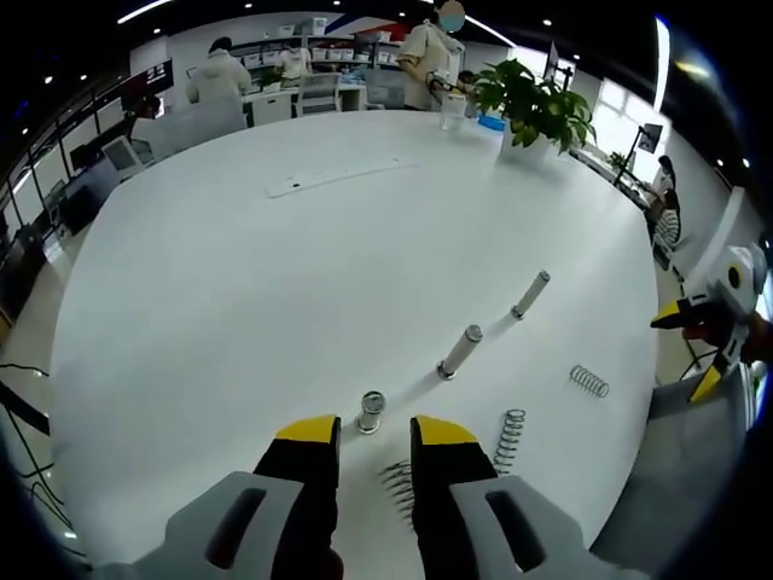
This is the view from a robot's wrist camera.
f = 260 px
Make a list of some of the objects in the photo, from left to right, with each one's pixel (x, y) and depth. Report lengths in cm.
1. white desk: [245, 285]; 22.9 cm
2. white plastic strip: [295, 184]; 36.4 cm
3. office chair: [318, 93]; 203.1 cm
4. white desk: [352, 97]; 231.1 cm
5. silver metal cylinder: [367, 422]; 13.7 cm
6. metal coil spring: [396, 479]; 13.9 cm
7. silver metal cylinder: [447, 369]; 18.2 cm
8. blue object: [492, 122]; 97.6 cm
9. metal coil spring: [515, 418]; 16.8 cm
10. silver metal cylinder: [518, 311]; 22.9 cm

